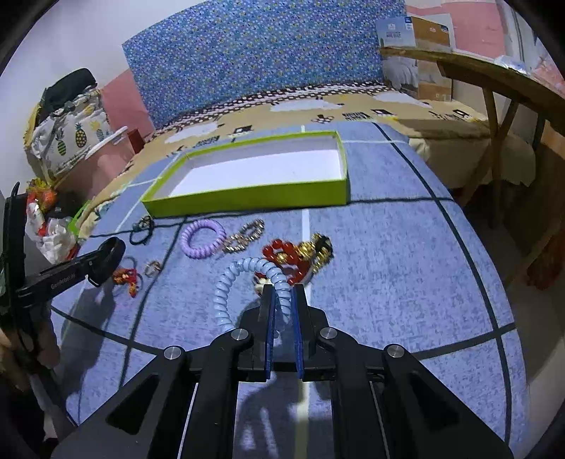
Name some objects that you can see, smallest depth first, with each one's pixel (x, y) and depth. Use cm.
- red bead bracelet: [280, 253], 17.8 cm
- purple spiral hair tie: [200, 253], 20.9 cm
- small metal ring: [243, 243], 21.4 cm
- small metal ring: [152, 268], 21.4 cm
- small metal ring: [257, 226], 22.5 cm
- cardboard box: [308, 169], 29.1 cm

